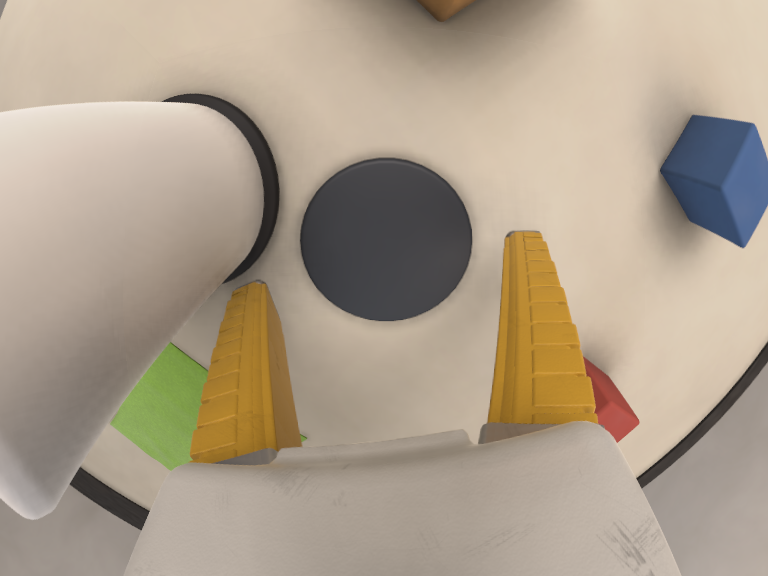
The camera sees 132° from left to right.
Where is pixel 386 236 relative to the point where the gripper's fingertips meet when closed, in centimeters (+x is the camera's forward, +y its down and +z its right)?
(1.4, -2.4, 0.0)

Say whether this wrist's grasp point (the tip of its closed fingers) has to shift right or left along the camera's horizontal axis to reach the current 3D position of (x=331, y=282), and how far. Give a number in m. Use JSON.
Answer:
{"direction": "left", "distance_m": 0.032}

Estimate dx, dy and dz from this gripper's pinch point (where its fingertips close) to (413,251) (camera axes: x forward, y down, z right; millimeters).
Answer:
(18, -16, 15)

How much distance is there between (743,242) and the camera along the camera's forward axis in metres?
0.121

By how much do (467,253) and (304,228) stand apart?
0.308 ft

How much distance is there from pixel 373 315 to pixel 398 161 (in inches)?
3.68

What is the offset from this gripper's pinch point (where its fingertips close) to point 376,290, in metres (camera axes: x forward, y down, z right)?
(0.029, 0.006, -0.006)

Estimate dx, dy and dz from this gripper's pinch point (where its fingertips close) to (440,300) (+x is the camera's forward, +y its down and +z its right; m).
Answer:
(0.032, 0.012, 0.033)

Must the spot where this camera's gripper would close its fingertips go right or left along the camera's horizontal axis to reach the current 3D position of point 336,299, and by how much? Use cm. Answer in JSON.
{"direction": "left", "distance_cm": 3.0}

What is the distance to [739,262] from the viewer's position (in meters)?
0.190

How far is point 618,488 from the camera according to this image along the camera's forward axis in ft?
0.103

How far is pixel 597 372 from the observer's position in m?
0.216

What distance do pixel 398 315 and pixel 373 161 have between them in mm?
94

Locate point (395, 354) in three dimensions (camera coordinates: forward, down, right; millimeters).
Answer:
(227, 46, 8)

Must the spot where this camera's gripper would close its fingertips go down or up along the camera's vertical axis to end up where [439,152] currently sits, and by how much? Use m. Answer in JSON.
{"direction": "up", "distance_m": 0.068}

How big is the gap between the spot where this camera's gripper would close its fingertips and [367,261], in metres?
0.026

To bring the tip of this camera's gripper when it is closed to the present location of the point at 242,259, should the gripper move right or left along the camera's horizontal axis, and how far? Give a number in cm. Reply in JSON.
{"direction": "left", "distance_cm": 7.9}

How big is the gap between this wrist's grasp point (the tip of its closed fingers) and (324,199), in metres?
0.055

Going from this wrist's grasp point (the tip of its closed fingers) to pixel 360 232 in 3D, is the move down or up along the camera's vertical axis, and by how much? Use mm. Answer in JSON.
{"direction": "up", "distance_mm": 26}

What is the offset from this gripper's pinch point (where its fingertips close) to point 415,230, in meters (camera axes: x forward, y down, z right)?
(0.013, -0.027, 0.016)
